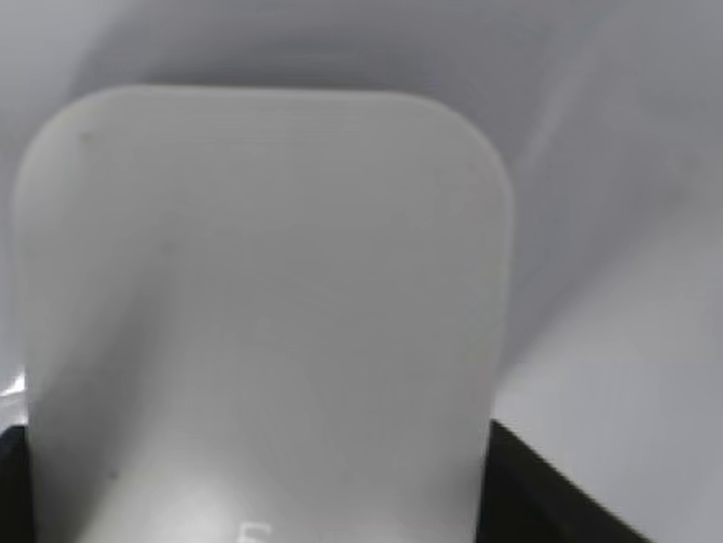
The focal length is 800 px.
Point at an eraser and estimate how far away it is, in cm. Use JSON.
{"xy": [255, 321], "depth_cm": 10.1}
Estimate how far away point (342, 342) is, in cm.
10.2
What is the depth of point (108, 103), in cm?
9.6
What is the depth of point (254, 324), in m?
0.101
